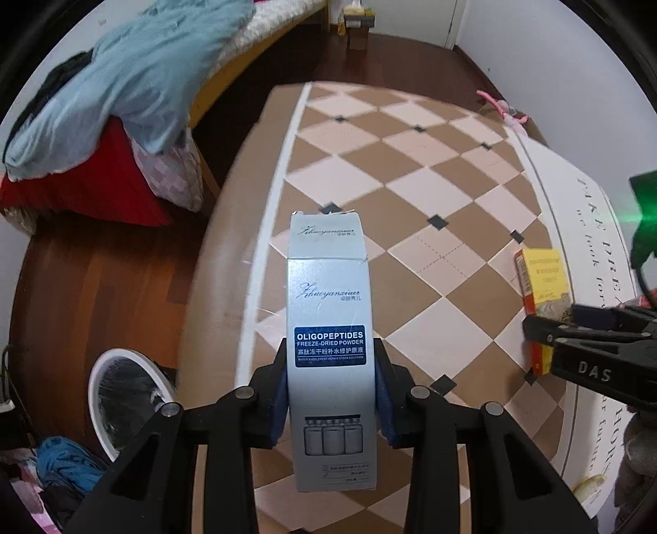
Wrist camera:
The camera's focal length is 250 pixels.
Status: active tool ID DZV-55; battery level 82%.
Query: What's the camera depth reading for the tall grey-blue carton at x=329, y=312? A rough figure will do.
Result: 9 centimetres.
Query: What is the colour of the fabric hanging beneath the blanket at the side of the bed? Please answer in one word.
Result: Red
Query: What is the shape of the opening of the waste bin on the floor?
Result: The opening of the waste bin is round.
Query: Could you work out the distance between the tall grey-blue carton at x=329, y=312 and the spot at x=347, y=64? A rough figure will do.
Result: 158 centimetres.
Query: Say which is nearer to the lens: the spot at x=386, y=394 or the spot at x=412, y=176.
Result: The spot at x=386, y=394.
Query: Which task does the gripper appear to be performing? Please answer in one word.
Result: Grasping
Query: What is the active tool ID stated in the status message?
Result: DZV-55
